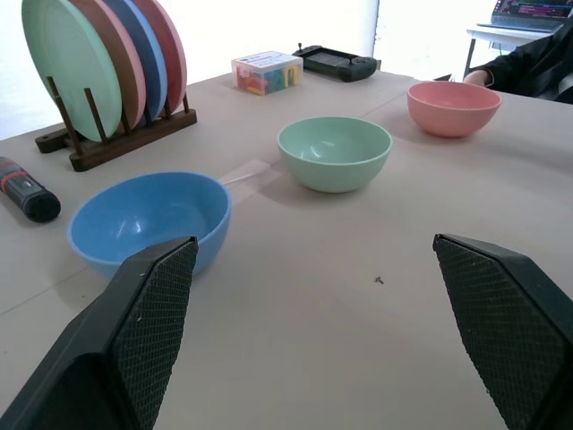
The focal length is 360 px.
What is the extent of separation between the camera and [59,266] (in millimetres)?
320

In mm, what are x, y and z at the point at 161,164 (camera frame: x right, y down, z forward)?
(-170, -73, 479)

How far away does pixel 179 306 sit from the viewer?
0.09 m

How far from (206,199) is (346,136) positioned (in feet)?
0.69

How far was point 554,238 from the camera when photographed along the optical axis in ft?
1.07

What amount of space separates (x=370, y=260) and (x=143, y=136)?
1.271ft

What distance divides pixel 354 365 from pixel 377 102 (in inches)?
21.04

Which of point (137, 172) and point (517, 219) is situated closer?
point (517, 219)

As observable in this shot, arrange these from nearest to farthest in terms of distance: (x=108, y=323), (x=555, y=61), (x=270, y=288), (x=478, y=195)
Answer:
(x=108, y=323) < (x=270, y=288) < (x=478, y=195) < (x=555, y=61)

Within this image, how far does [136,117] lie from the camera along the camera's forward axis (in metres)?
0.49

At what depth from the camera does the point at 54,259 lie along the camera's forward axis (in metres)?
0.33

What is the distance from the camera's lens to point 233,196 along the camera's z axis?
0.40 meters

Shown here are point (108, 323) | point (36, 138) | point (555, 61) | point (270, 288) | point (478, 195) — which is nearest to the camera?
point (108, 323)

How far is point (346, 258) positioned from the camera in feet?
1.03

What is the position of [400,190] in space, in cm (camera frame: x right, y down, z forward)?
(12.7, -3.2, 39.8)

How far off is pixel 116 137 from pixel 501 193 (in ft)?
1.64

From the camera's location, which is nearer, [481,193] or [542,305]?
[542,305]

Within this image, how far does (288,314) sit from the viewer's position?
0.27 m

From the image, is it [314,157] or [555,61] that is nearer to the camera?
[314,157]

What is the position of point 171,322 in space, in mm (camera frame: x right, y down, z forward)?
(-27, 24, 81)

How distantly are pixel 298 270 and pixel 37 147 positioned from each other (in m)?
0.48

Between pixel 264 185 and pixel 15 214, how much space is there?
0.28 m

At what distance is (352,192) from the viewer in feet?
1.31
